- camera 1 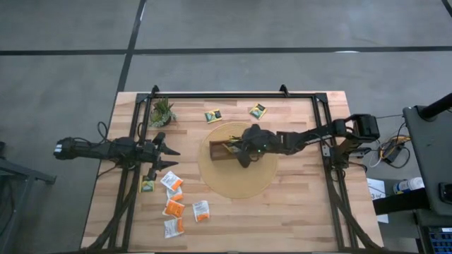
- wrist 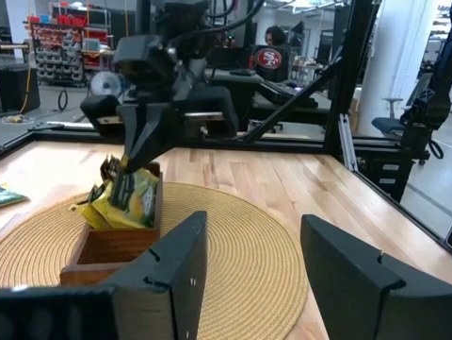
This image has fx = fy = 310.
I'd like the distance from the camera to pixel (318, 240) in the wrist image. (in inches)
3.5
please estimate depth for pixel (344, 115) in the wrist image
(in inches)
27.8
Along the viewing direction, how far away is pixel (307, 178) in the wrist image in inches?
21.7
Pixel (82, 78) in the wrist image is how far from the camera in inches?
147.8
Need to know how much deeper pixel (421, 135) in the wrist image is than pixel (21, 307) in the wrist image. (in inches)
24.2
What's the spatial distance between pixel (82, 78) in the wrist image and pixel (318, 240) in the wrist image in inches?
166.6
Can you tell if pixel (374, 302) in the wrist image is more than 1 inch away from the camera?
Yep.
